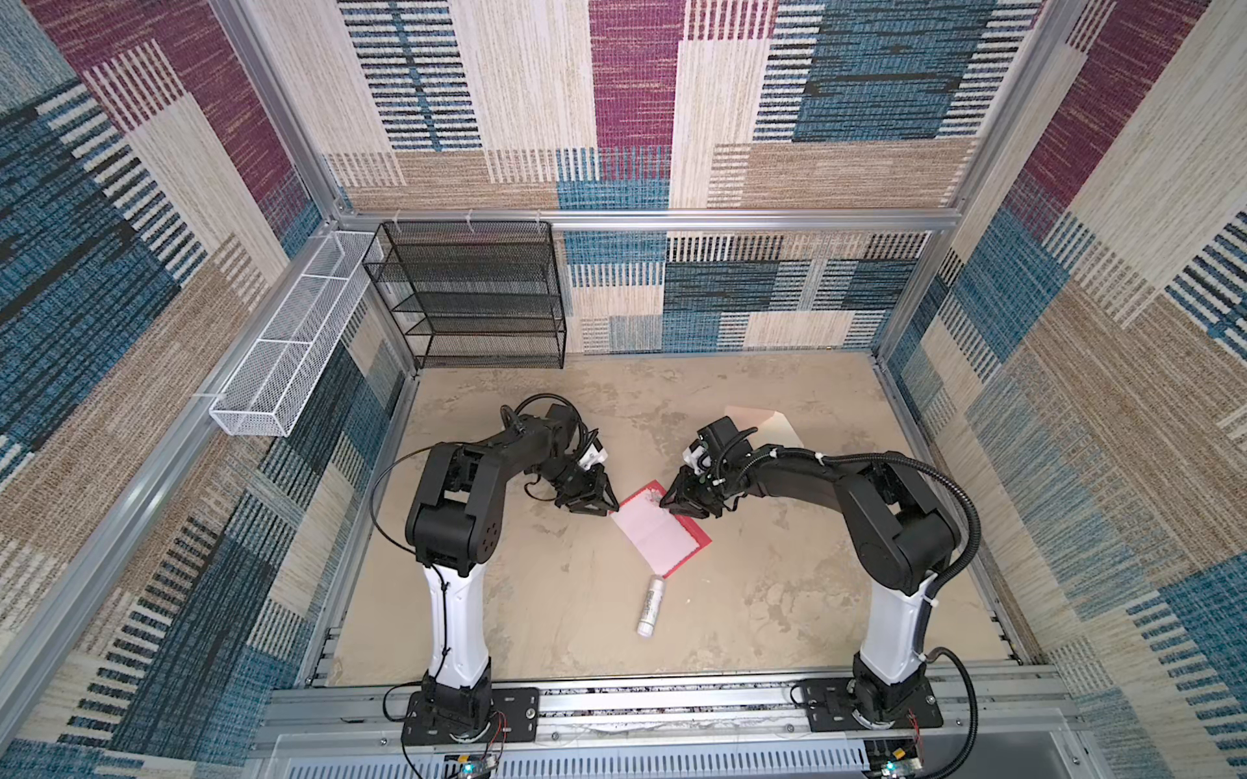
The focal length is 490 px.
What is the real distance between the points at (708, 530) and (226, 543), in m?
0.753
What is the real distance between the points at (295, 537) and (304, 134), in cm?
68.1
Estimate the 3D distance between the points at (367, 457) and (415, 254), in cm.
44.9
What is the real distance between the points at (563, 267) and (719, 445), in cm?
53.3
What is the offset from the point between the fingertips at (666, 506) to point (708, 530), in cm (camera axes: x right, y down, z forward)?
7.7, 3.9, -2.5
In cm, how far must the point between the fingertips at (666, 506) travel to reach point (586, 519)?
15.6
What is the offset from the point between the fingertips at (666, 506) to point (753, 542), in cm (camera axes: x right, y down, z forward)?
16.3, 6.3, -2.2
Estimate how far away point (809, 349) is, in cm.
126.6
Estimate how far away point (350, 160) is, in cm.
87.4
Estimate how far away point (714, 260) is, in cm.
106.8
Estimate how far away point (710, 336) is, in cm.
123.4
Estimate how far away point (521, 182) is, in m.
0.916
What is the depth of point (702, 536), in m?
0.932
